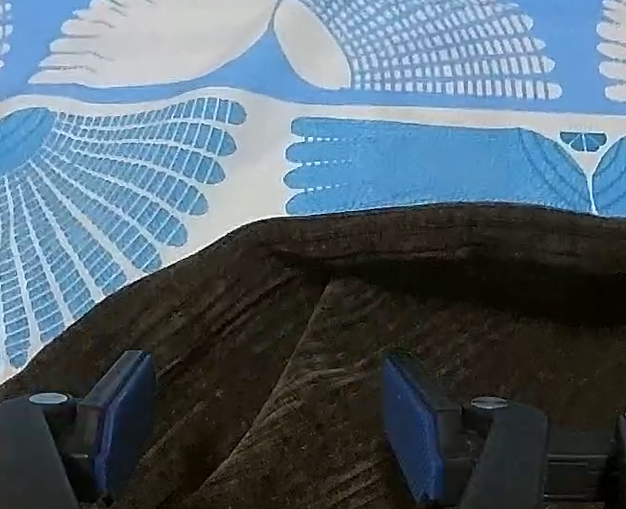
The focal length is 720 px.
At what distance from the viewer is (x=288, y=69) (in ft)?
1.140

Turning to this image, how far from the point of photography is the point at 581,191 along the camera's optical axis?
29.8cm

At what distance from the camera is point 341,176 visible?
31.3 cm

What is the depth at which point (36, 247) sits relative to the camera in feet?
1.007

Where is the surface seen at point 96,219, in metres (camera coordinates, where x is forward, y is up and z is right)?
(0.311, 0.015, -0.097)

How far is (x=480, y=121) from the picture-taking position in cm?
32.2

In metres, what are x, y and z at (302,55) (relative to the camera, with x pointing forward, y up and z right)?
(0.352, 0.100, -0.005)

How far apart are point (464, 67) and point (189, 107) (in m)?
0.137

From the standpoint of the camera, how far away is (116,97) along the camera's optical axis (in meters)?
0.352

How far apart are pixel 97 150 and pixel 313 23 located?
0.130 meters

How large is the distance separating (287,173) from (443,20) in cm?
12.5

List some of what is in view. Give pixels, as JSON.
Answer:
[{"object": "dark brown ribbed pants", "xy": [624, 321]}]

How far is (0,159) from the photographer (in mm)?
338

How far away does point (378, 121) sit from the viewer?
327 mm

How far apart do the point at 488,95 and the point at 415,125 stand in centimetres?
4.1
